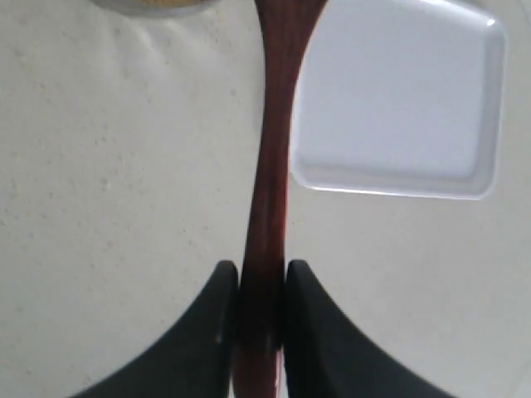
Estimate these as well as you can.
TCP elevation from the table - 18 cm
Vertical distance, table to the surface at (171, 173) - 0 cm
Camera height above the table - 29 cm
